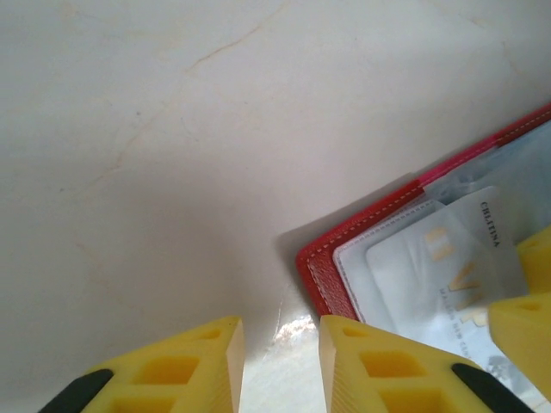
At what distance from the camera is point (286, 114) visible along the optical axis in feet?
0.380

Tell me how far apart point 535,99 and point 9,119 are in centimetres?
19.9

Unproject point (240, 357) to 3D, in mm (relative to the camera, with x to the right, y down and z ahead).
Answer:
(-9, 39, 88)

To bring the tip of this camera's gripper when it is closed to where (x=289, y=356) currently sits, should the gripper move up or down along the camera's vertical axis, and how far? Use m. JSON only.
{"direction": "down", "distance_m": 0.019}

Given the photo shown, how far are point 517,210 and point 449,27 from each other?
0.080 metres

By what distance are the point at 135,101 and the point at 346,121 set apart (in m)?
0.071

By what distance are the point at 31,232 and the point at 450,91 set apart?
0.155m

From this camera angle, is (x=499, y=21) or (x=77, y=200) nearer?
(x=77, y=200)

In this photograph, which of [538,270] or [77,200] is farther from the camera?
[538,270]

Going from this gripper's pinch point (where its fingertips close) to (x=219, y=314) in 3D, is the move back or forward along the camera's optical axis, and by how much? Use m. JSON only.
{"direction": "forward", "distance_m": 0.018}

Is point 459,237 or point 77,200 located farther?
point 459,237

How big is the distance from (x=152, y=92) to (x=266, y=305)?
7.8cm

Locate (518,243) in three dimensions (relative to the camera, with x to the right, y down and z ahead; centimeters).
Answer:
(9.8, 1.5, 13.5)

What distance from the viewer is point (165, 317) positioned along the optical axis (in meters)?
0.107

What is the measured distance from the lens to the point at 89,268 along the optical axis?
100mm

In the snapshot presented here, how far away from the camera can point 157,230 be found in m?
0.105

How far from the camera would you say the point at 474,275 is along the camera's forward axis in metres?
0.125

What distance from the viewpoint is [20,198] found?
0.308 ft

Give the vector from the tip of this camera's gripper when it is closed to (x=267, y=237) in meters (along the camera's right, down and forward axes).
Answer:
(-0.004, -0.024, 0.022)

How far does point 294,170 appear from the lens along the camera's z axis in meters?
0.117

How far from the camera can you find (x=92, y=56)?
9.8cm

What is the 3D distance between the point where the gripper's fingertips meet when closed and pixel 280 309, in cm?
2.5

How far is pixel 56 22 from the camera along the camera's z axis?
0.310 ft

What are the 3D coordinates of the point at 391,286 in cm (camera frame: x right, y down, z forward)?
(4.1, 2.8, 12.0)

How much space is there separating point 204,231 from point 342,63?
0.077 m
